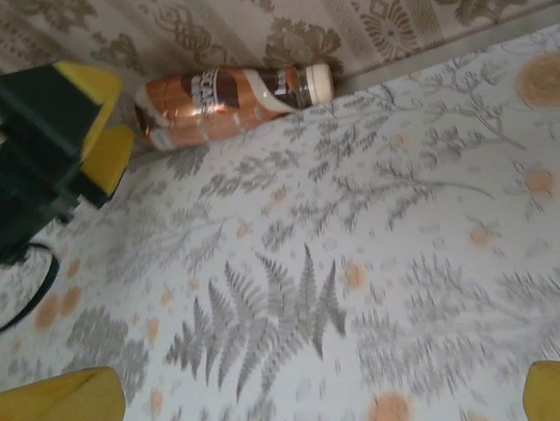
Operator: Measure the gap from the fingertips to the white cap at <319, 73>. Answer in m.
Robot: 0.282
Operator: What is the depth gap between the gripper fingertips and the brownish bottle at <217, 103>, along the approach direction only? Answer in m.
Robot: 0.268
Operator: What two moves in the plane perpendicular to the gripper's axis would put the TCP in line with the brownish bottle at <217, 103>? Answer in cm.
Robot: 8.0 left and 2.5 up
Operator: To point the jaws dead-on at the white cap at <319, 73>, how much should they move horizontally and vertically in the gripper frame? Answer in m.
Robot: 0.001 right and 0.047 up
